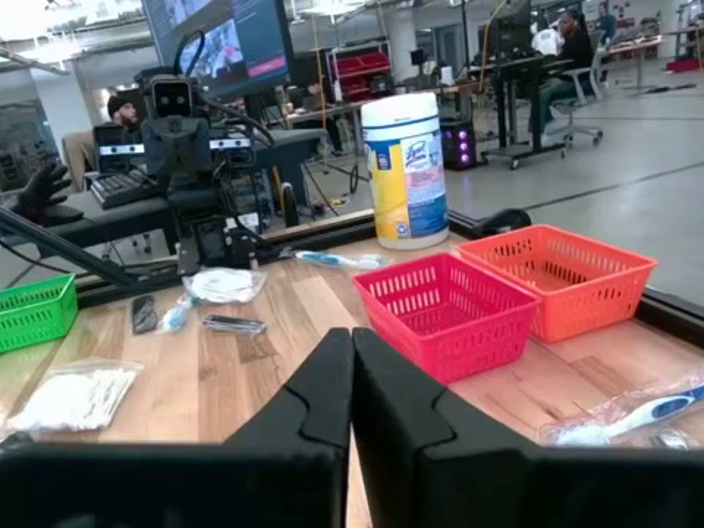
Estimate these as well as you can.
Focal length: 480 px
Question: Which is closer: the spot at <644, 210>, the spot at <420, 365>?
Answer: spot at <420, 365>

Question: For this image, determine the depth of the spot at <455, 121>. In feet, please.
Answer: 17.1

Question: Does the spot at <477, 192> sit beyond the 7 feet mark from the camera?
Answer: yes

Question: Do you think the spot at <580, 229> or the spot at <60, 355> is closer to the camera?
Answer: spot at <60, 355>

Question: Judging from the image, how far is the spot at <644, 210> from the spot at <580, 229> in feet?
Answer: 1.7

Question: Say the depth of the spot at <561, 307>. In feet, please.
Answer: 1.4

